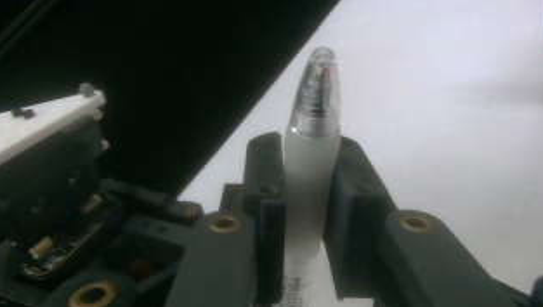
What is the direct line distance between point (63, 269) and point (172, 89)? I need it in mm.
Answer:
approximately 1067 mm
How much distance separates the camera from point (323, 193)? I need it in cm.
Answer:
approximately 8.6 cm
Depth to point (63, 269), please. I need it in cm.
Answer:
approximately 15.2 cm
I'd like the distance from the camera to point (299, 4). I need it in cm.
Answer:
approximately 129.8 cm
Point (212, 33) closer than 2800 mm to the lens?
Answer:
yes
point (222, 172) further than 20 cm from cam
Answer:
yes
